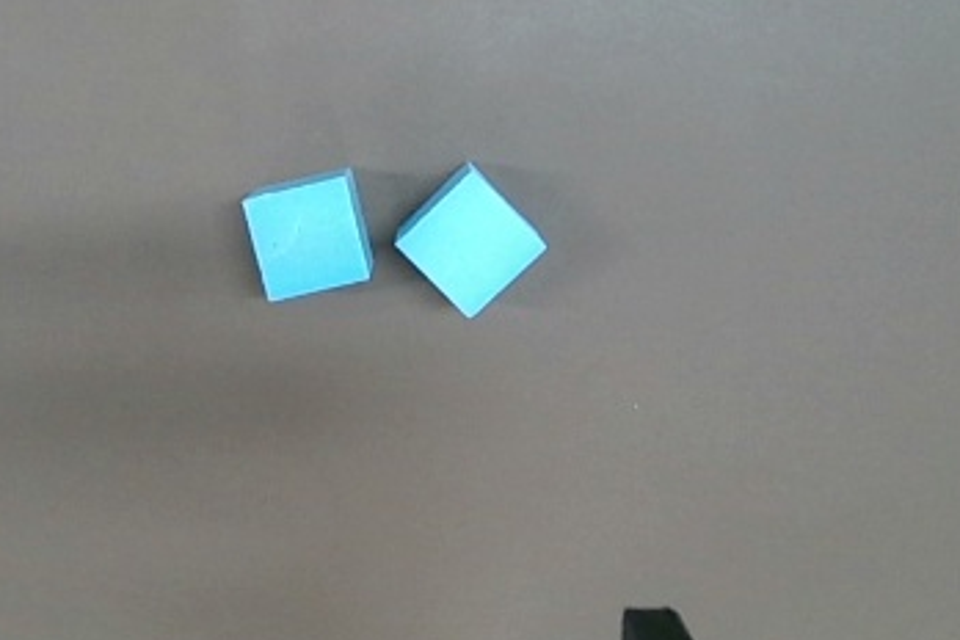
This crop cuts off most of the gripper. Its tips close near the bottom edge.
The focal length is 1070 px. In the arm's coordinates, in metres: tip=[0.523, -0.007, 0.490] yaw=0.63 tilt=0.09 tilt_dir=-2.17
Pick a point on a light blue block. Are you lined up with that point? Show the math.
Light blue block: at (467, 238)
Going straight down, the gripper lands at: (415, 233)
Offset right in the image ≈ 0.029 m
Offset up in the image ≈ -0.003 m
Image right, in the arm's axes = (cos(yaw), sin(yaw)) = (cos(0.63), sin(0.63)) = (0.808, 0.589)
Image up, in the arm's axes = (-sin(yaw), cos(yaw)) = (-0.589, 0.808)
Move = offset right × image right + offset up × image up = 0.029 × (0.808, 0.589) + (-0.003) × (-0.589, 0.808) = (0.025, 0.015) m
Target = tip + move = (0.523, -0.007) + (0.025, 0.015) = (0.548, 0.008) m
Length of the move = √(0.025² + 0.015²) = 0.029 m
Lined up (within 0.02 m)? 0.029 ≥ 0.02, so no
